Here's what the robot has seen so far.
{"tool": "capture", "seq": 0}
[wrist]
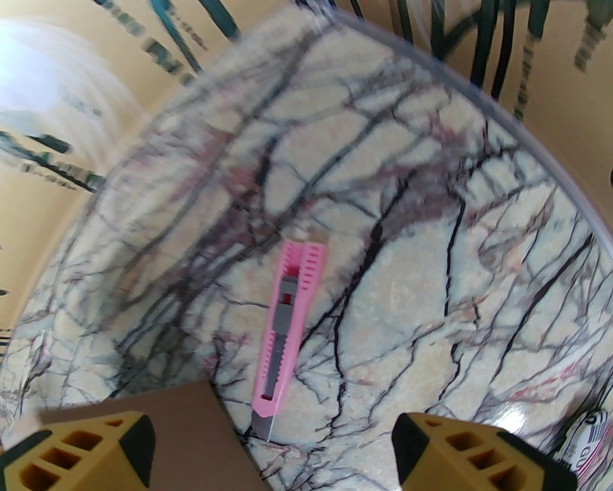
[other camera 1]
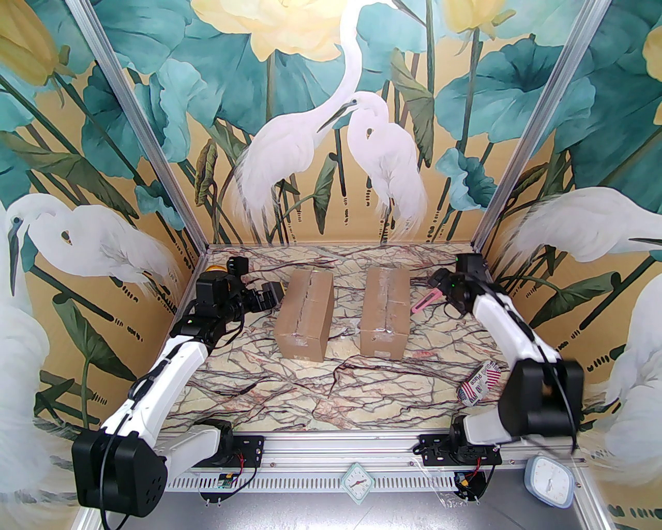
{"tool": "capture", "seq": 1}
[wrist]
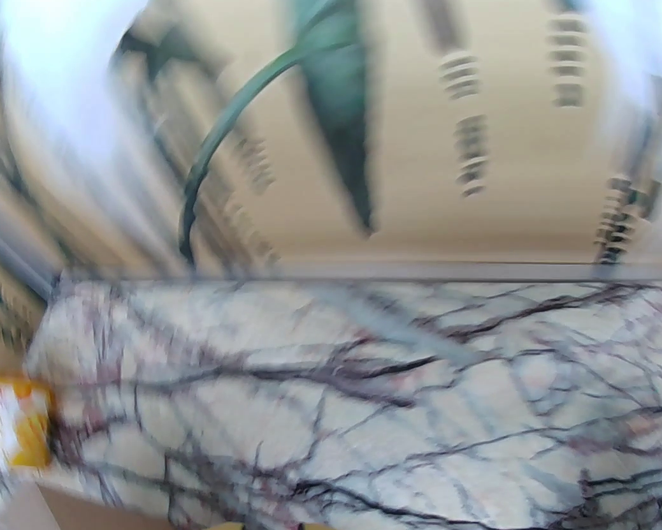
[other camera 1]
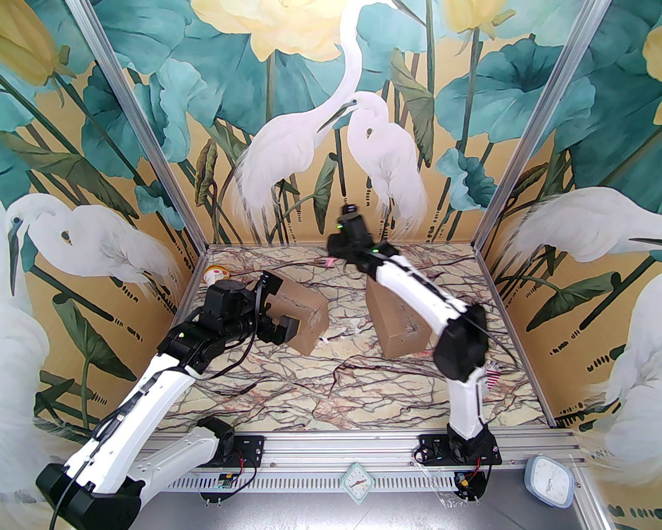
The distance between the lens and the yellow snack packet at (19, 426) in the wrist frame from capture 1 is 34.9 cm.
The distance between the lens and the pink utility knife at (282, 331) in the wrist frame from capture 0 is 23.2 cm.
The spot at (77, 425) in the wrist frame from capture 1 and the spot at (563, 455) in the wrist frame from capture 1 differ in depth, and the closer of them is the spot at (563, 455) in the wrist frame from capture 1.
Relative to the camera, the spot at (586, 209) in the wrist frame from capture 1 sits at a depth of 34.3 cm.
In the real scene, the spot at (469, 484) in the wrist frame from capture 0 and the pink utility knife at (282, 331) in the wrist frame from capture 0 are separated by 19.3 cm, point to point.
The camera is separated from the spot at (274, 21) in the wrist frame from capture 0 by 32.4 cm.
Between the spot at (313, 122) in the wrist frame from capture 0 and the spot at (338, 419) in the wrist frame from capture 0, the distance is 24.9 cm.
